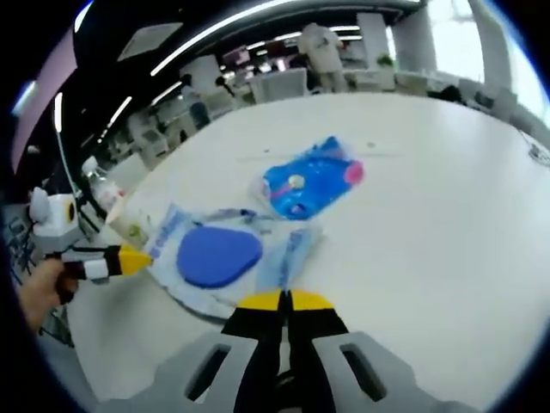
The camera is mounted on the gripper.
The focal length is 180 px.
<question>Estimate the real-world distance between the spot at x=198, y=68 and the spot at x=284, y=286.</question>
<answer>It's about 5.54 meters.</answer>
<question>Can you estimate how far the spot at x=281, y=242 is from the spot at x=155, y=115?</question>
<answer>approx 5.85 meters</answer>
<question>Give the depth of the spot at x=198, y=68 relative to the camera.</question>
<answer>About 3.40 meters.</answer>
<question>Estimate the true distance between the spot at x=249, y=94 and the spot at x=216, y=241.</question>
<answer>It's about 3.34 meters.</answer>
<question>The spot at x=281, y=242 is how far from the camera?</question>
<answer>The camera is 0.17 meters from the spot at x=281, y=242.</answer>
